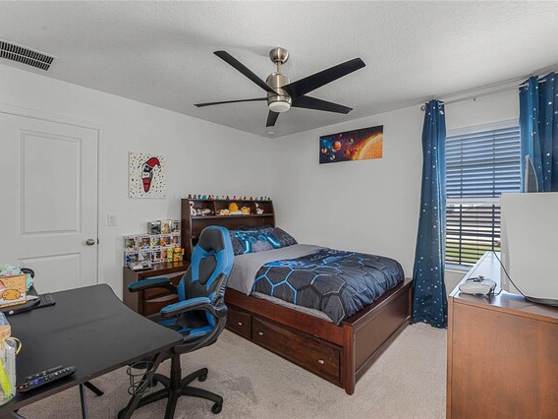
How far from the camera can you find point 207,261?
2.16 meters

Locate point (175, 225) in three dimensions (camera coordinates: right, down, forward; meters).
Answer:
(-1.34, 0.21, 3.61)

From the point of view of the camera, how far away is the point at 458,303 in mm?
1326

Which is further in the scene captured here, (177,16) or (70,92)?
(70,92)

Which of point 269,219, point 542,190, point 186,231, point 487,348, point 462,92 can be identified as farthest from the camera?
point 269,219

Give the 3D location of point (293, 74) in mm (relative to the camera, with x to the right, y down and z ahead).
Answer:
(128, -1235, 2557)

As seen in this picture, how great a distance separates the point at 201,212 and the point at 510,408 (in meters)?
3.41

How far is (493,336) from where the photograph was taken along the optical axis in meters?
1.25

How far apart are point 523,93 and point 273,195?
346 cm

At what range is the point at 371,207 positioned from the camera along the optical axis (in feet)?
12.3

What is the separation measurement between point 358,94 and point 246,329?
108 inches

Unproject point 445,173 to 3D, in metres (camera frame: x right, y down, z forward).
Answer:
(1.86, -0.40, 3.13)

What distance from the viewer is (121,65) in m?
2.46

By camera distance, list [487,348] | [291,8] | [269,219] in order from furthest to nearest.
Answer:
[269,219], [291,8], [487,348]

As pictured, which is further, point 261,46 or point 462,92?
point 462,92

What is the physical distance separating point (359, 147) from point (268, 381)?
9.83 ft

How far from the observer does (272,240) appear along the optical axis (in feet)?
12.6

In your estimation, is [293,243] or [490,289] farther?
[293,243]

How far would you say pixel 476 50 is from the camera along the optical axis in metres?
2.17

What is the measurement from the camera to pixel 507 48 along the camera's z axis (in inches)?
84.3

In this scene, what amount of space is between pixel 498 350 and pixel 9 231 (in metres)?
3.67

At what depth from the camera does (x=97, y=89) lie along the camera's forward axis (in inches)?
117

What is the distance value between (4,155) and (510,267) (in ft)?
12.4
